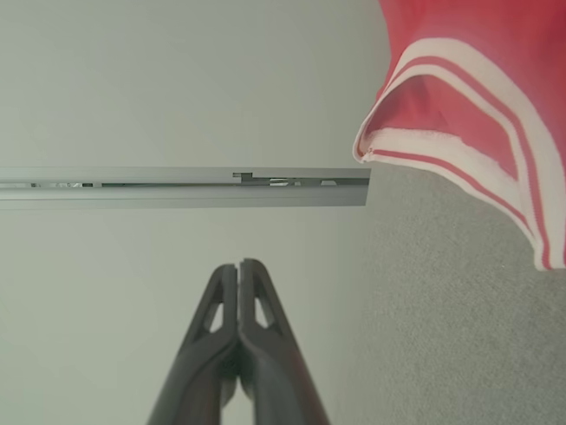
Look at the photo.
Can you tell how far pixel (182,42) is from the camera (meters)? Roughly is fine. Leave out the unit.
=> 0.69
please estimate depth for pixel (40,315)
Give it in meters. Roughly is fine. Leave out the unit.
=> 0.87
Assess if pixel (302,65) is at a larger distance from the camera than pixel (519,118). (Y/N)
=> Y
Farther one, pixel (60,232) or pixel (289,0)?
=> pixel (60,232)
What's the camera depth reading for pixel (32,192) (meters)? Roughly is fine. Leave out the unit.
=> 0.76
